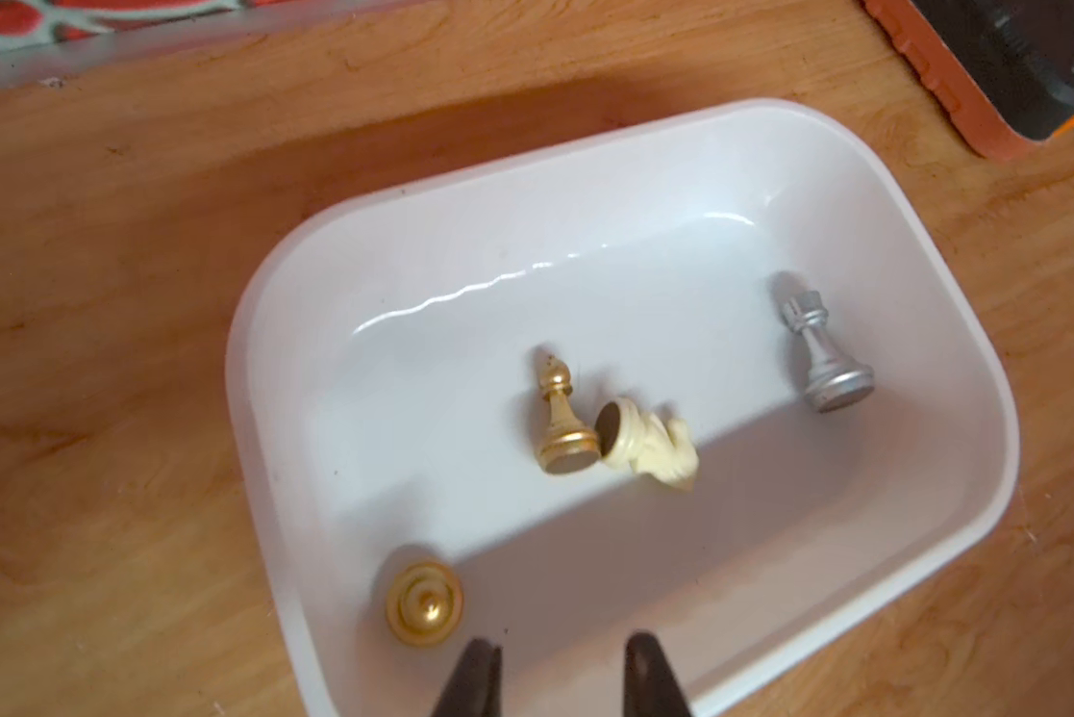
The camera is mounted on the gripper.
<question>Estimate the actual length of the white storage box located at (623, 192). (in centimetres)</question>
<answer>24.7 cm</answer>
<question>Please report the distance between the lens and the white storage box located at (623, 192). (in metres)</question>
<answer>0.261 m</answer>
